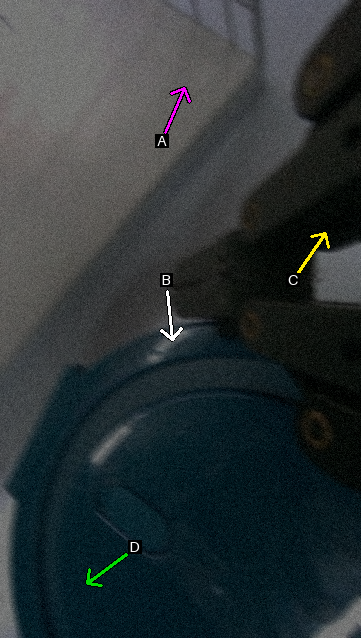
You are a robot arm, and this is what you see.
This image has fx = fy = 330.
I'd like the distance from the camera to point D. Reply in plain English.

Around 0.11 m.

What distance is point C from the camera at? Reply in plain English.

Point C sits about 0.07 m away.

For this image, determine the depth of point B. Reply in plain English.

Depth: 0.11 m.

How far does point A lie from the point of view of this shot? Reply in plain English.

Maybe 0.17 m.

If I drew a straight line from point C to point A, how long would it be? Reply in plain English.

My estimate is 0.14 m.

